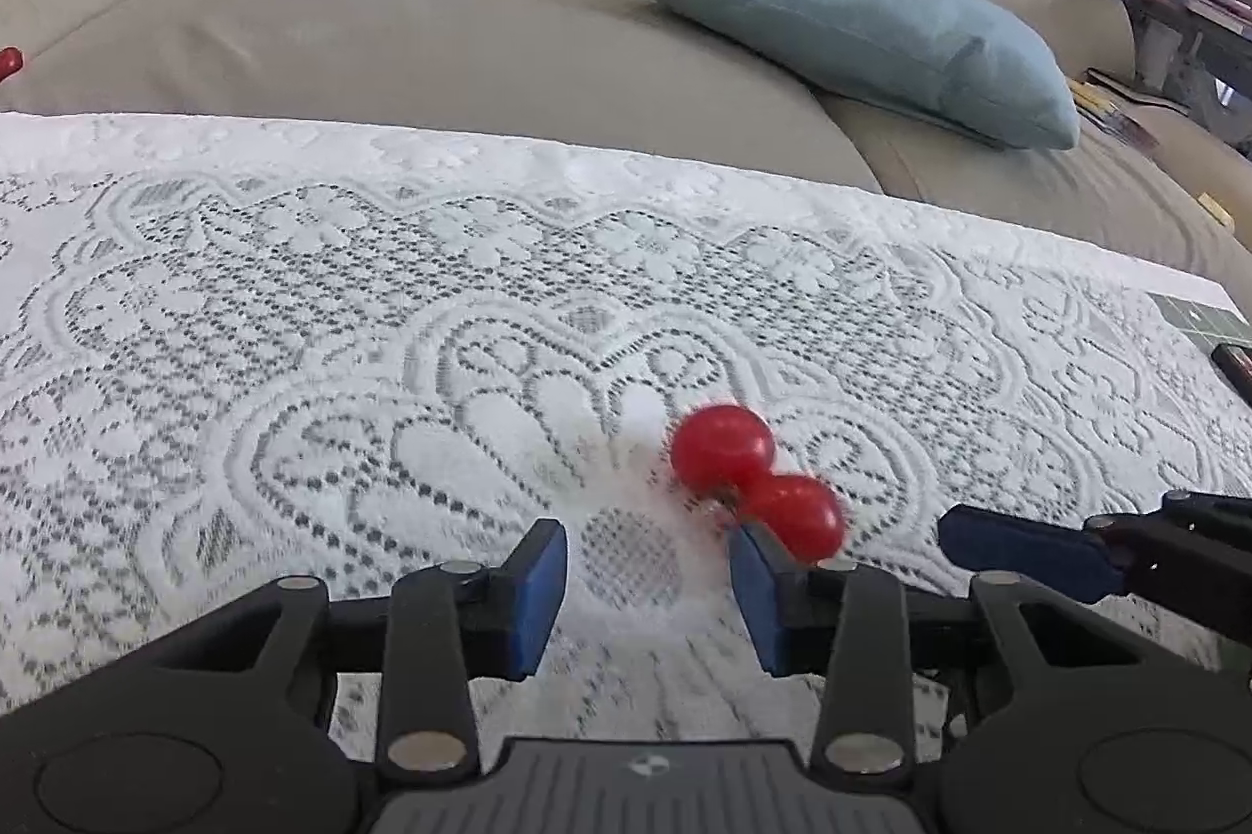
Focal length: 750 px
The width across the round red fruit at (724, 446) works out to 3.1 centimeters.
The estimated distance from the light blue cushion at (880, 30) to the round red fruit at (724, 446) is 53.9 centimeters.
Along the camera's viewing axis, the light blue cushion at (880, 30) is 60.5 centimeters out.
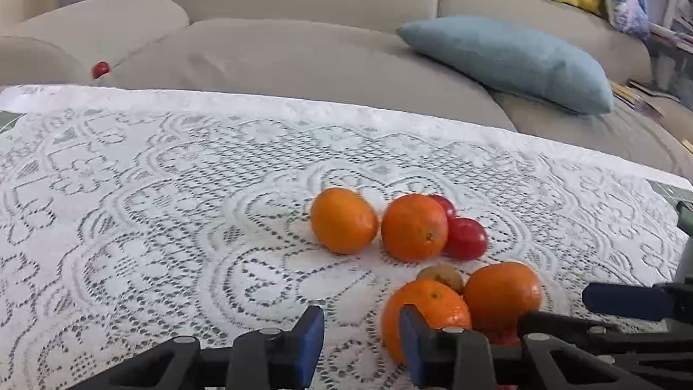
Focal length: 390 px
The width across the orange at (344, 221) works out to 4.3 centimeters.
Along the camera's viewing axis, the orange at (344, 221) is 23.6 centimeters out.
